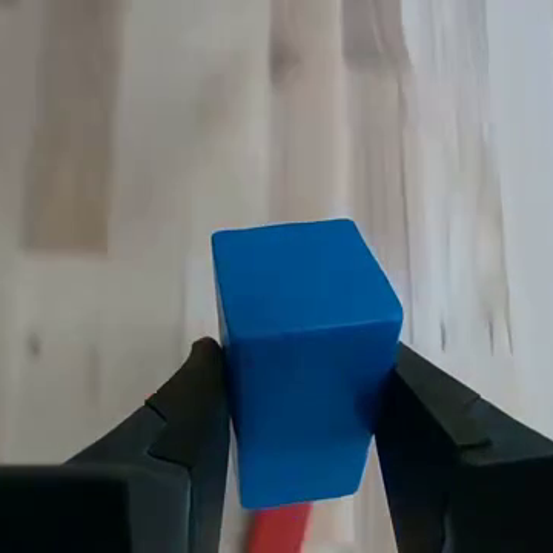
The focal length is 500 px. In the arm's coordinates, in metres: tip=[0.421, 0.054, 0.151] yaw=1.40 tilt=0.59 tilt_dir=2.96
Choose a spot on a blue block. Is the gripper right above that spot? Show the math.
Blue block: pixel (306, 346)
Where the gripper would land: (283, 363)
Offset right in the picture ≈ 0.001 m
Offset up in the picture ≈ 0.001 m
Picture right, in the arm's axes = (cos(yaw), sin(yaw)) = (cos(1.40), sin(1.40)) = (0.170, 0.985)
Picture up, in the arm's axes = (-sin(yaw), cos(yaw)) = (-0.985, 0.170)
Move = offset right · picture right + offset up · picture up = 0.001 · (0.170, 0.985) + 0.001 · (-0.985, 0.170) = (-0.001, 0.001) m
Target = tip + move = (0.421, 0.054) + (-0.001, 0.001) = (0.420, 0.055) m
Length of the move = √((-0.001)² + 0.001²) = 0.001 m
Lined up (within 0.02 m)? 0.001 < 0.02, so yes
